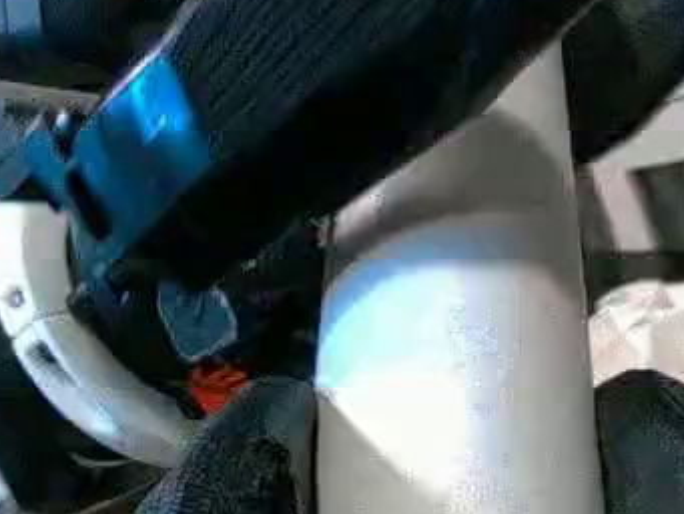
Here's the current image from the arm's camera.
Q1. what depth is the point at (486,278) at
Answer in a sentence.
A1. It's about 0.108 m away.

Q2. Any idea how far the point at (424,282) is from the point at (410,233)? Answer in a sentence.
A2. I get 0.008 m.

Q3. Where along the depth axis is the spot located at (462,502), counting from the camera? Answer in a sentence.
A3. That's 0.091 m.

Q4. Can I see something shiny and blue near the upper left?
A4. Yes, there is a shiny blue piece near the upper left.

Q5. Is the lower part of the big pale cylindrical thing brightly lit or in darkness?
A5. Lit

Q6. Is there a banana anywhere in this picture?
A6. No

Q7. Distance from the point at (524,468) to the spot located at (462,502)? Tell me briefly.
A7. Around 0.009 m, point to point.

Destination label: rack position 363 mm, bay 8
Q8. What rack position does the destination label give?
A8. The label gives a rack position of 363 mm.

